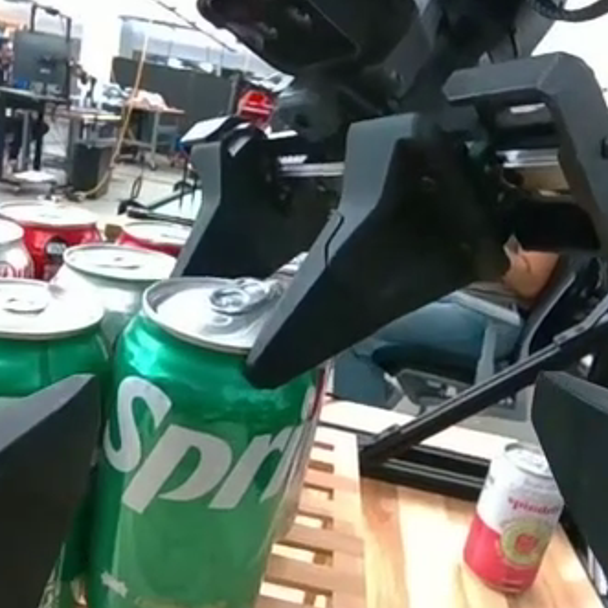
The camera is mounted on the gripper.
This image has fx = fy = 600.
<question>Which lies nearer to the arm's fingertips, the green Sprite can at (4, 340) or the red can at (57, 226)? Format: JSON</question>
<answer>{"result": "green Sprite can"}</answer>
